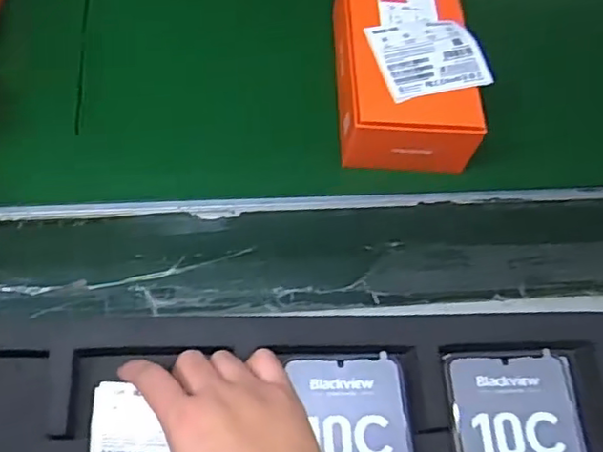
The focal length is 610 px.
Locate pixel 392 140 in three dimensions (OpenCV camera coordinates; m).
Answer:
(0.070, -0.067, 0.489)

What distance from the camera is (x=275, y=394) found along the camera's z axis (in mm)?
341

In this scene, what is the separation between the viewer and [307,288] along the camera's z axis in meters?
0.454

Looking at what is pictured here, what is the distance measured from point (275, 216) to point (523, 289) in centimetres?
19.1

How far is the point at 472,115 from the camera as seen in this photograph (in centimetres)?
48.5

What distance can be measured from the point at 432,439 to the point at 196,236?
0.211 metres

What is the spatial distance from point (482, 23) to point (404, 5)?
0.722 m

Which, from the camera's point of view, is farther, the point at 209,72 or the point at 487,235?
the point at 209,72

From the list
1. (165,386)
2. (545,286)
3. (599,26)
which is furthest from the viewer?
(599,26)

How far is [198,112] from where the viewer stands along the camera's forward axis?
700 mm

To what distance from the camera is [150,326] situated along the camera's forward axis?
16.26 inches

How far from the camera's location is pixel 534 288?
1.581ft

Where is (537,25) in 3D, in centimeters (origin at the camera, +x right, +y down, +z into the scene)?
(39.0, -33.6, 106.9)

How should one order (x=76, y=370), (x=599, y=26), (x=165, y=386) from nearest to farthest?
(x=165, y=386) → (x=76, y=370) → (x=599, y=26)

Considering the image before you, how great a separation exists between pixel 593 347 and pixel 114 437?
31.1cm

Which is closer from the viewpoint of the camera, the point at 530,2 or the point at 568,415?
the point at 568,415

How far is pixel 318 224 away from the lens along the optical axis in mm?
473

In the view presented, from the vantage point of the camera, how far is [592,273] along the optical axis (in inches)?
18.97

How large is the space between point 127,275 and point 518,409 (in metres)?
0.276

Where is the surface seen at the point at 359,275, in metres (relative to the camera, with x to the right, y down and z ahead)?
(0.042, 0.036, 0.465)

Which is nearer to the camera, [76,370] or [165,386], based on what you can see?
[165,386]

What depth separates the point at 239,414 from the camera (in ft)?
1.055

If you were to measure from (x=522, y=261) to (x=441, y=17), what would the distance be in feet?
0.704
